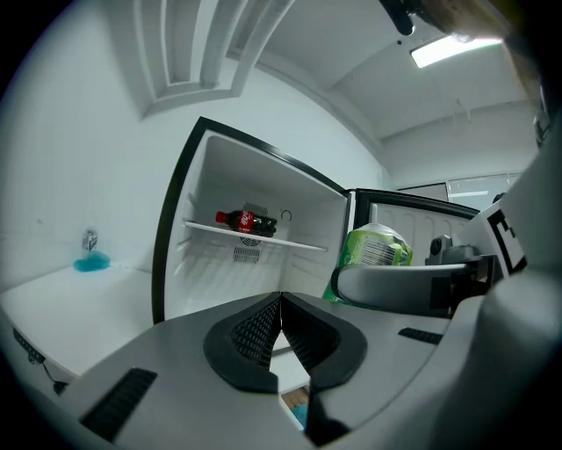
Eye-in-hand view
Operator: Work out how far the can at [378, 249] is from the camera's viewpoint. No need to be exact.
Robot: 0.09 m
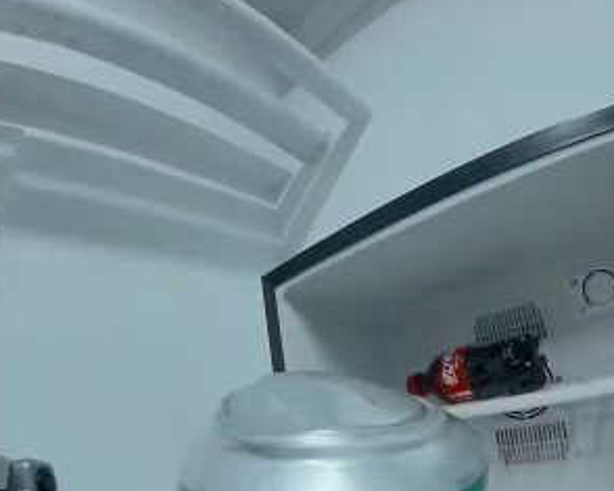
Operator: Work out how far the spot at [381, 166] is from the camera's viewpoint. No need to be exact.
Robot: 0.99 m
